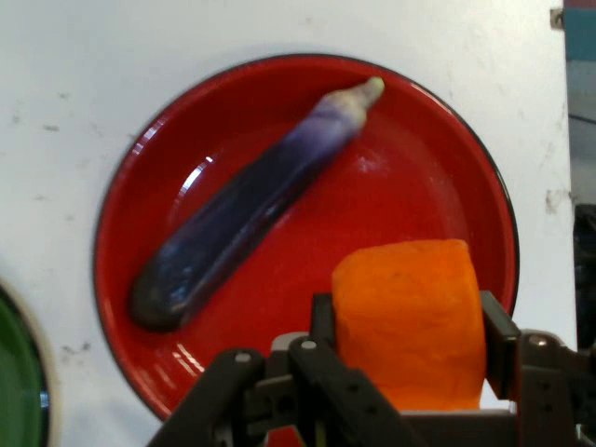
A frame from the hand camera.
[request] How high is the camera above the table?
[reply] The lens's height over the table is 354 millimeters.
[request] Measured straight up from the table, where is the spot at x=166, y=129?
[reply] Relative to the table, the height of the spot at x=166, y=129 is 35 millimeters.
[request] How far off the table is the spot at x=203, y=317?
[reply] Measured up from the table, the spot at x=203, y=317 is at 0 millimeters.
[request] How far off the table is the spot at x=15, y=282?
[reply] The spot at x=15, y=282 is 0 millimeters above the table.
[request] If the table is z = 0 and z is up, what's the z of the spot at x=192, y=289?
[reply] Relative to the table, the height of the spot at x=192, y=289 is 34 millimeters.
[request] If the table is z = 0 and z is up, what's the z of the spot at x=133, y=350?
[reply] Measured up from the table, the spot at x=133, y=350 is at 26 millimeters.
